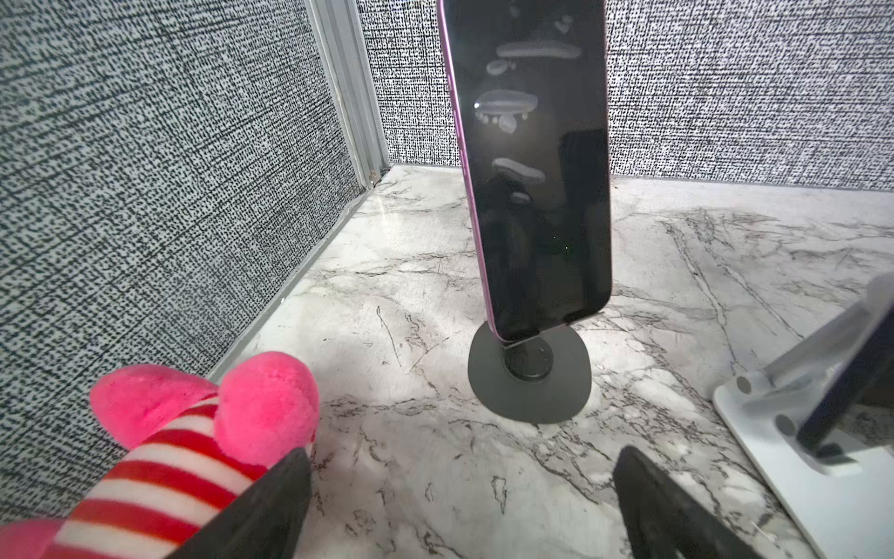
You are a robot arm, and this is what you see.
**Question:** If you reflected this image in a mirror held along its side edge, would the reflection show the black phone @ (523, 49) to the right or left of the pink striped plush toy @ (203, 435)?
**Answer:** Left

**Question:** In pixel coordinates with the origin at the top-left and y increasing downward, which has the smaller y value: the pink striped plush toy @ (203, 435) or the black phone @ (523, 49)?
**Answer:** The black phone

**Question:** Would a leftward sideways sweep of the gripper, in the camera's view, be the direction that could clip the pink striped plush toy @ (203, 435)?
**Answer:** Yes

